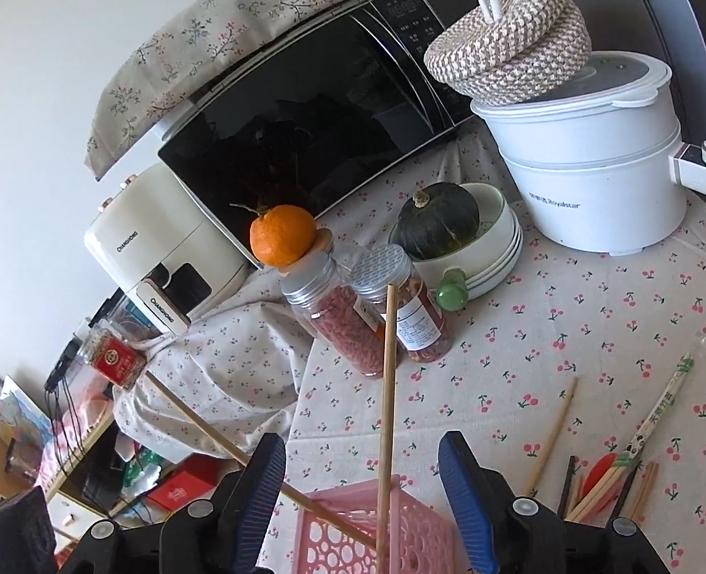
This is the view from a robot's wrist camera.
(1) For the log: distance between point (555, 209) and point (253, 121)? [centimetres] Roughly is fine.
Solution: It comes to 39 centimeters.
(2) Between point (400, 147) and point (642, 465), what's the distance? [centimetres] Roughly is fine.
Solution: It comes to 49 centimeters.
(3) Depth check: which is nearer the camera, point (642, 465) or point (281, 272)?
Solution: That's point (642, 465).
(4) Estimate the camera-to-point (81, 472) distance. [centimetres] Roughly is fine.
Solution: Approximately 72 centimeters.
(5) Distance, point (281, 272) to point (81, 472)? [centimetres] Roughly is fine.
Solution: Best guess: 96 centimeters.
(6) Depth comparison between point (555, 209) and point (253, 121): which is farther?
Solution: Point (253, 121) is farther.
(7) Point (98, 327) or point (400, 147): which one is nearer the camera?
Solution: I'd say point (400, 147).
